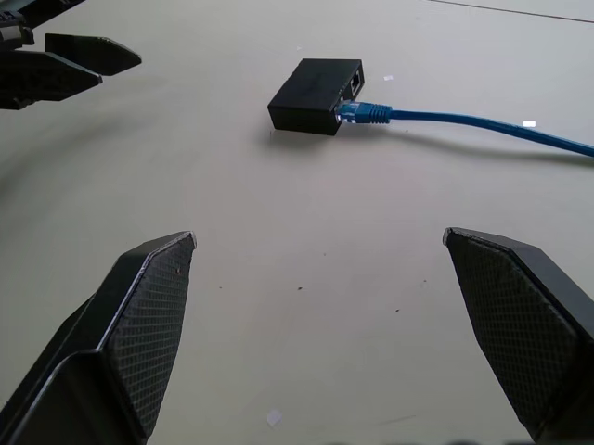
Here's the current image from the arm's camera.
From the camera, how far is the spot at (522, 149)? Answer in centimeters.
18.9 cm
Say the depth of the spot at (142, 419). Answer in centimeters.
6.7 cm
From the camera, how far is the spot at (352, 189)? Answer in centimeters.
20.6 cm
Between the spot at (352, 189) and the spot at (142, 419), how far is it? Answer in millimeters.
162 mm
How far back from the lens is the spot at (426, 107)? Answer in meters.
0.232 m
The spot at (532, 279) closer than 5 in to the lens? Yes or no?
yes
